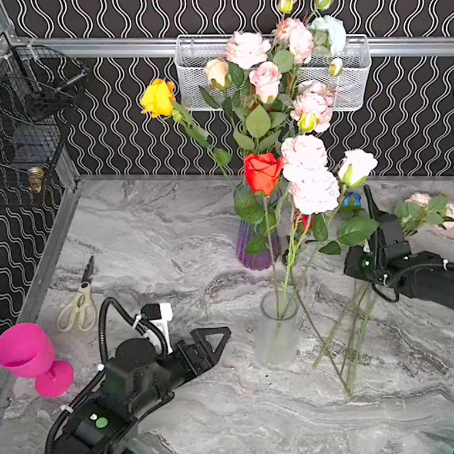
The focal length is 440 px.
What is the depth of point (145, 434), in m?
0.815
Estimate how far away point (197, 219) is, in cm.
113.3
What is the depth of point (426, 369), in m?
0.890
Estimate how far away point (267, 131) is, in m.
0.796
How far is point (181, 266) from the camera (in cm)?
104.7
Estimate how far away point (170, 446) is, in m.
0.800
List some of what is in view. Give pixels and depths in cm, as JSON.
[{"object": "clear glass jar", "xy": [278, 323], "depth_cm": 81.5}, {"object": "yellow rose stem", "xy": [157, 95], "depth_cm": 77.7}, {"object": "cream rose stem", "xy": [217, 70], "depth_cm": 80.9}, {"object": "brass padlock", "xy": [35, 173], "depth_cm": 82.4}]
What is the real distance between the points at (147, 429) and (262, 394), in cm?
22.4
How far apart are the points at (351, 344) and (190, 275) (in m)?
0.396
